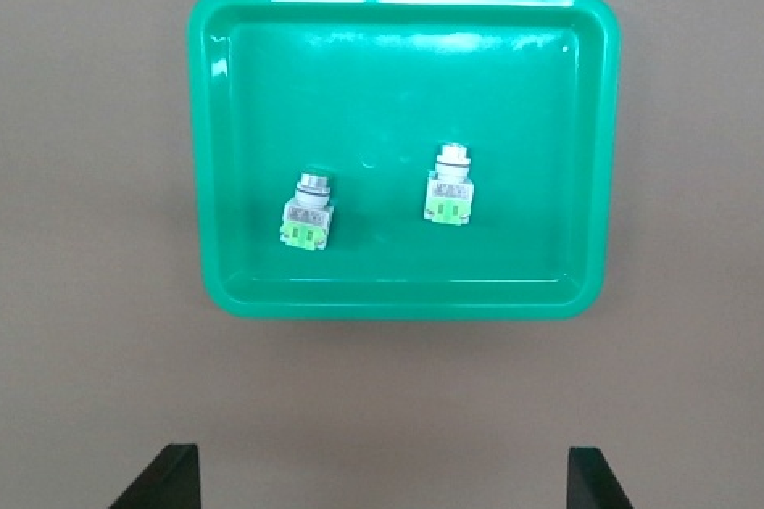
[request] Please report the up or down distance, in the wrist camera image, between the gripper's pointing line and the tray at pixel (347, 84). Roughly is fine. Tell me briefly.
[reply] 15 cm up relative to the gripper axis.
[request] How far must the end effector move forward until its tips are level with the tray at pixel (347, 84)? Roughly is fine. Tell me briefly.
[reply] Roughly 36 cm ahead of the tips.
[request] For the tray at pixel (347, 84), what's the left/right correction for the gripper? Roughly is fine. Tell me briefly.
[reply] Looks like 5 cm to the left.
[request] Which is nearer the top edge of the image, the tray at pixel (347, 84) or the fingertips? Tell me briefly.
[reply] The tray at pixel (347, 84) is nearer the top of the image than the fingertips.
